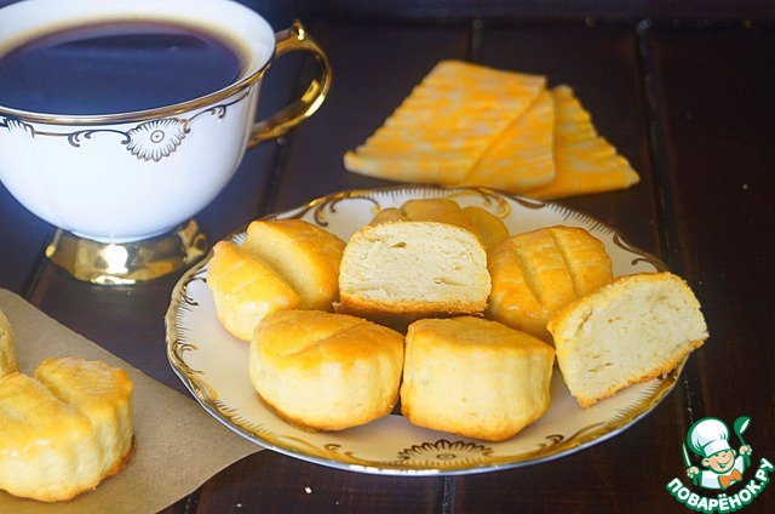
In camera coordinates, the ornate plate at <395, 434> has a depth of 484 mm.
Comparing the golden brown bun at <626, 333> and the ornate plate at <395, 434>, the one that measures more along its longest axis is the ornate plate.
The span of the gold foot of cup at <127, 256> along its longest direction is 56 mm.
The estimated distance from the gold foot of cup at <127, 256> to the ornate plate at <395, 434> is 151 mm.
The real-world width of the gold handle on teacup at <309, 95> is close to 24 mm.
A string stretched from the golden brown bun at <626, 333> to the gold handle on teacup at <309, 95> would measure 175 mm.
